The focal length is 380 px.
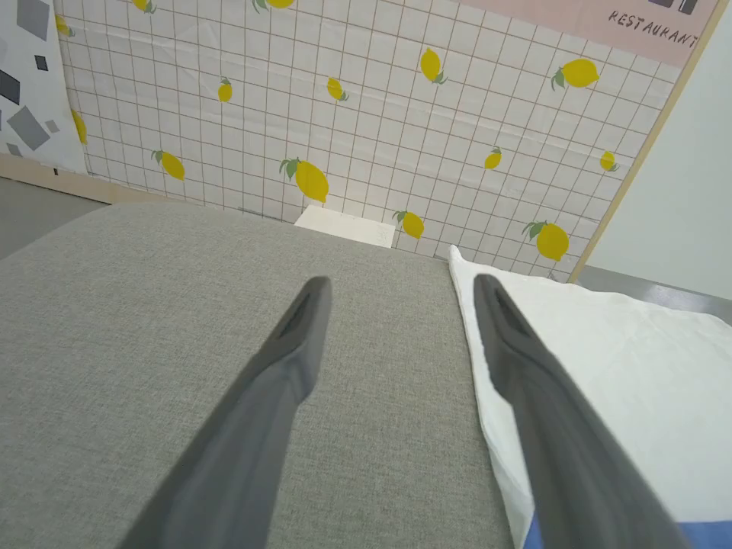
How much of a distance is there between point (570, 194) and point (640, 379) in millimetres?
636

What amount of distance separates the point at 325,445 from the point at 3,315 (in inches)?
9.10

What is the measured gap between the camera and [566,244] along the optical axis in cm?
88.3

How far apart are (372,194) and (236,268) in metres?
0.607

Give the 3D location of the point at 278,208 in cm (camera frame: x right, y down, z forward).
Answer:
(-22.1, -16.9, 96.2)

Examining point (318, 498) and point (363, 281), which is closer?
point (318, 498)

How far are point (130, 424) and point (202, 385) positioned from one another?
0.129 ft

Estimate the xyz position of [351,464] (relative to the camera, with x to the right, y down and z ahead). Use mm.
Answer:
(-8, 101, 201)

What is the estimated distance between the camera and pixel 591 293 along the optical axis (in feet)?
1.349

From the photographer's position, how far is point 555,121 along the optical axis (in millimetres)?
741

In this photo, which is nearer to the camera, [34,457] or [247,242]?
[34,457]

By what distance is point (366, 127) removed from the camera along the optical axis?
0.812m

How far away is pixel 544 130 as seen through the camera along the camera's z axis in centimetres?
75.3

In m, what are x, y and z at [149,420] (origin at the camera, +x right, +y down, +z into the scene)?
(-0.115, 0.078, 0.205)

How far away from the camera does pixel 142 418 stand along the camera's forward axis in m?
0.206

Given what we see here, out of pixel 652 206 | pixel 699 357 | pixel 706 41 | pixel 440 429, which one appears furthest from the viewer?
pixel 652 206

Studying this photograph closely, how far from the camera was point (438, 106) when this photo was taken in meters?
0.763

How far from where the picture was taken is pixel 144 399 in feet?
0.706

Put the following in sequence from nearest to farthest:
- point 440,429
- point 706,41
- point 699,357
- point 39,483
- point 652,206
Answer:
point 39,483 → point 440,429 → point 699,357 → point 706,41 → point 652,206

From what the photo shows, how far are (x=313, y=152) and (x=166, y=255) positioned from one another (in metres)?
0.592

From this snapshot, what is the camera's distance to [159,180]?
38.39 inches

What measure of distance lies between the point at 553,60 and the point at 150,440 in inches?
33.11

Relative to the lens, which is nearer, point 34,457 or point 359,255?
point 34,457
